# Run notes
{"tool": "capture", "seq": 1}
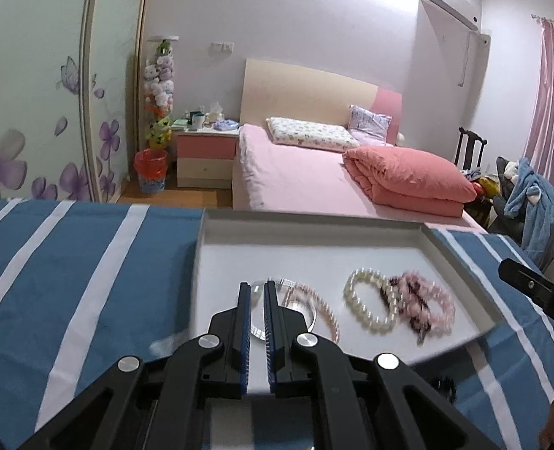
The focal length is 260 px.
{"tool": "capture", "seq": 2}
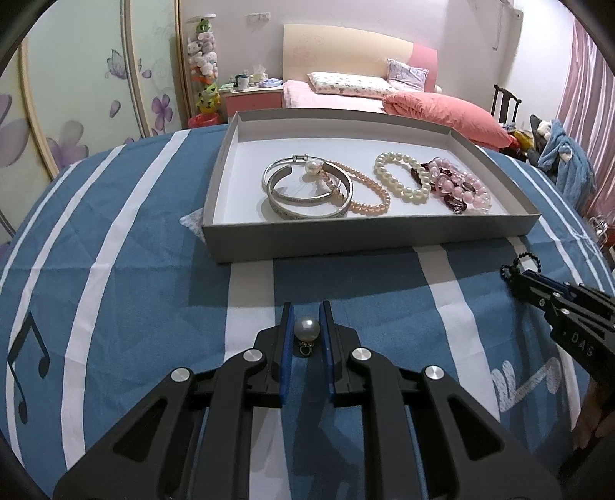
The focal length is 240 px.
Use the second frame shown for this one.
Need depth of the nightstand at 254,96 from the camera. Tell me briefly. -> Its depth is about 148 cm.
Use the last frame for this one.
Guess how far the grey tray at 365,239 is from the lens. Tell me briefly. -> Somewhere near 14 cm.
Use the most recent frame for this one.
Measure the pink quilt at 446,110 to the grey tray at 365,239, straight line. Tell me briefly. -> Estimated: 122 cm.
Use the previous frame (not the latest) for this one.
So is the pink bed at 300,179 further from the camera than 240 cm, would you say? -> No
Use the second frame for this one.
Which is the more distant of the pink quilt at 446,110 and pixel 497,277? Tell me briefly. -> I think the pink quilt at 446,110.
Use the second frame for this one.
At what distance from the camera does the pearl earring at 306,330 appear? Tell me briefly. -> Depth: 11 cm.
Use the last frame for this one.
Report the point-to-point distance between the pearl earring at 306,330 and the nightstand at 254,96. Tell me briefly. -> Just about 186 cm.
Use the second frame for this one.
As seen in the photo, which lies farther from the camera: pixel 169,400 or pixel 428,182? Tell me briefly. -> Farther: pixel 428,182
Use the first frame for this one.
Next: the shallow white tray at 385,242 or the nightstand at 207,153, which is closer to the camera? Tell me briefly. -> the shallow white tray
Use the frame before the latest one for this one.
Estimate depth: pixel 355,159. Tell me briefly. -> That's 145 cm.
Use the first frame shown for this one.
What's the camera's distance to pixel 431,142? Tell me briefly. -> About 240 cm.
